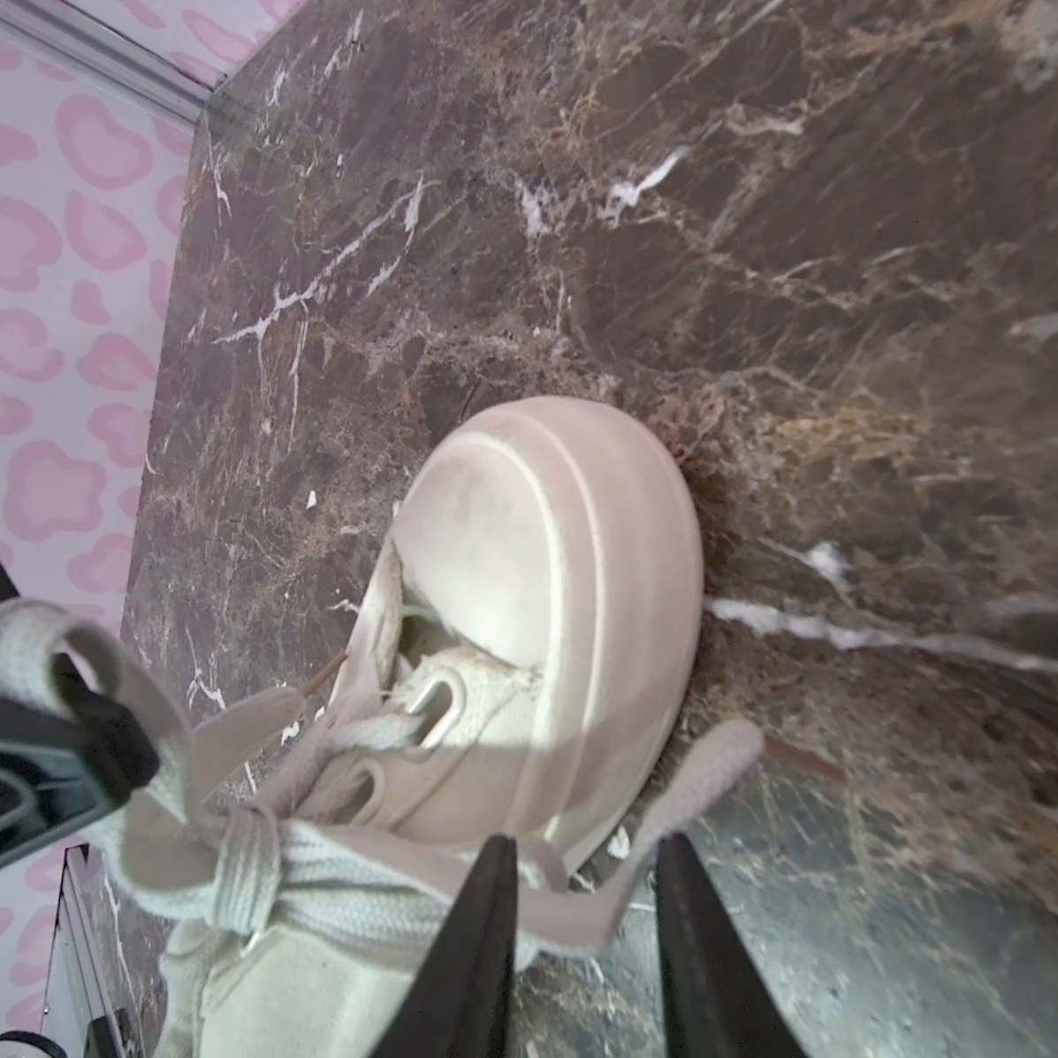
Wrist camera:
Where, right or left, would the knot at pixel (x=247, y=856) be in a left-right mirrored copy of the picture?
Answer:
Right.
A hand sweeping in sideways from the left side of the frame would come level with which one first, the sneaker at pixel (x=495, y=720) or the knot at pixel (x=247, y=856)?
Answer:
The knot.
